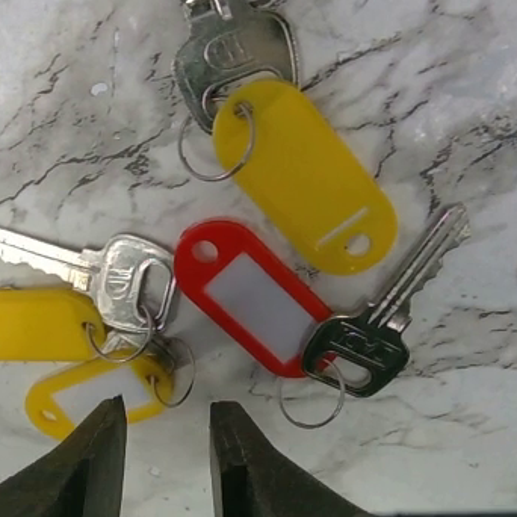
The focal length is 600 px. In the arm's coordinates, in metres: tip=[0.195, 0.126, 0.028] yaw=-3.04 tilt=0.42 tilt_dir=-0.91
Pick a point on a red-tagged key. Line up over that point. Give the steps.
Red-tagged key: pixel (227, 271)
Spot straight below the gripper: (181, 378)
Gap right in the image ≈ 0.012 m
Gap up in the image ≈ 0.034 m
Image right, in the arm's axes = (cos(yaw), sin(yaw)) = (cos(-3.04), sin(-3.04)) = (-0.995, -0.101)
Image up, in the arm's axes = (-sin(yaw), cos(yaw)) = (0.101, -0.995)
Move = gap right × image right + gap up × image up = 0.012 × (-0.995, -0.101) + 0.034 × (0.101, -0.995) = (-0.009, -0.035) m
Target = tip + move = (0.195, 0.126) + (-0.009, -0.035) = (0.186, 0.091) m
Distance to move = √((-0.009)² + (-0.035)²) = 0.036 m
Already lined up (within 0.02 m)? 0.036 ≥ 0.02, so no
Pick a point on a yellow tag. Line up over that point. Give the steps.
Yellow tag: pixel (35, 324)
Spot straight below the gripper: (181, 378)
Gap right in the image ≈ -0.040 m
Gap up in the image ≈ 0.014 m
Image right, in the arm's axes = (cos(yaw), sin(yaw)) = (cos(-3.04), sin(-3.04)) = (-0.995, -0.101)
Image up, in the arm's axes = (-sin(yaw), cos(yaw)) = (0.101, -0.995)
Move = gap right × image right + gap up × image up = -0.040 × (-0.995, -0.101) + 0.014 × (0.101, -0.995) = (0.041, -0.010) m
Target = tip + move = (0.195, 0.126) + (0.041, -0.010) = (0.236, 0.116) m
Distance to move = √(0.041² + (-0.010)²) = 0.042 m
Already lined up (within 0.02 m)? 0.042 ≥ 0.02, so no
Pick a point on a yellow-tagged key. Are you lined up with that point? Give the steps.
Yellow-tagged key: pixel (301, 176)
Spot straight below the gripper: (181, 378)
Gap right in the image ≈ 0.027 m
Gap up in the image ≈ 0.058 m
Image right, in the arm's axes = (cos(yaw), sin(yaw)) = (cos(-3.04), sin(-3.04)) = (-0.995, -0.101)
Image up, in the arm's axes = (-sin(yaw), cos(yaw)) = (0.101, -0.995)
Move = gap right × image right + gap up × image up = 0.027 × (-0.995, -0.101) + 0.058 × (0.101, -0.995) = (-0.021, -0.060) m
Target = tip + move = (0.195, 0.126) + (-0.021, -0.060) = (0.174, 0.066) m
Distance to move = √((-0.021)² + (-0.060)²) = 0.064 m
Lined up (within 0.02 m)? 0.064 ≥ 0.02, so no
